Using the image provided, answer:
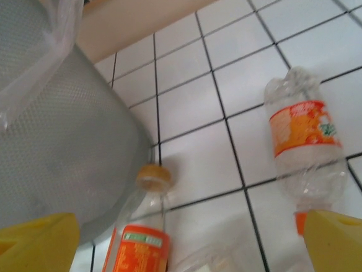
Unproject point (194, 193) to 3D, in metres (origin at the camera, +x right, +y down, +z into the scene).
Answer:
(0.016, 0.066, 0.284)

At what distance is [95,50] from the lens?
0.57m

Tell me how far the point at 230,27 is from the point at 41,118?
0.35 meters

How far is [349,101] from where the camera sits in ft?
0.85

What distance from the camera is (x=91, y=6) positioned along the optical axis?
493mm

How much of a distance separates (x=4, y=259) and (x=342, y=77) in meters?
0.33

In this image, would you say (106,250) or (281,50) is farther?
(281,50)

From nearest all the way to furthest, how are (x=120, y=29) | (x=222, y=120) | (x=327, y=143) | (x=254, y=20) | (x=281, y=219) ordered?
(x=327, y=143)
(x=281, y=219)
(x=222, y=120)
(x=254, y=20)
(x=120, y=29)

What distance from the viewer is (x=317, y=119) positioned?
208 mm

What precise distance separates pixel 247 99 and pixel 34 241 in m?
0.29

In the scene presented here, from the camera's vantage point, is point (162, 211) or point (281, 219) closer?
point (281, 219)

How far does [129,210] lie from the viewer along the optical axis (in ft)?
0.98

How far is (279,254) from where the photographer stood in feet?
0.71

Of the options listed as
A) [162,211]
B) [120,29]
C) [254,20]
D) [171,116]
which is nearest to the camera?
[162,211]

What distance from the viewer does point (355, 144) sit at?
0.23 meters

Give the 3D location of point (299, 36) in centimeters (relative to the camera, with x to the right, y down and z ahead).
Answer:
(16.8, -14.2, 34.2)

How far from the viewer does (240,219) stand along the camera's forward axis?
0.807 ft

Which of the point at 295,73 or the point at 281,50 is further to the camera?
the point at 281,50

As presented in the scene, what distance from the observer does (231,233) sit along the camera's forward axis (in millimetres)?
243

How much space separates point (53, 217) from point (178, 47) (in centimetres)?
42.8

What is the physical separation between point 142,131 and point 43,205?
0.16 meters

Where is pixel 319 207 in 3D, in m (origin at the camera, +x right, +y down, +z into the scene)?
(0.115, 0.059, 0.199)

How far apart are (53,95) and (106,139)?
0.245 ft
